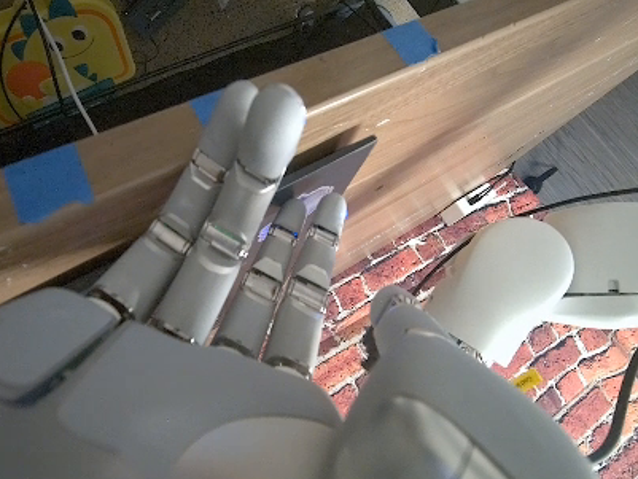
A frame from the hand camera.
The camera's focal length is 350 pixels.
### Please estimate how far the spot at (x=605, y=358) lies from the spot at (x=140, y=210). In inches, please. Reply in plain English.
Estimated: 53.9 in.

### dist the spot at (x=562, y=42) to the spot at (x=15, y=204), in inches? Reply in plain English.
~13.0 in

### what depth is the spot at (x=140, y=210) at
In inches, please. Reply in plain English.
About 4.9 in.

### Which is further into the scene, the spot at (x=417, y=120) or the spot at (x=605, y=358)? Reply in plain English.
That would be the spot at (x=605, y=358).

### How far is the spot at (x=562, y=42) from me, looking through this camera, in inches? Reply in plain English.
Roughly 11.0 in.

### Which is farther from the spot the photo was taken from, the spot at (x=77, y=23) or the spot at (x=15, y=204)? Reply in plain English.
Looks like the spot at (x=77, y=23).

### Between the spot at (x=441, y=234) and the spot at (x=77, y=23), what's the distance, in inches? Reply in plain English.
Close to 41.6 in.

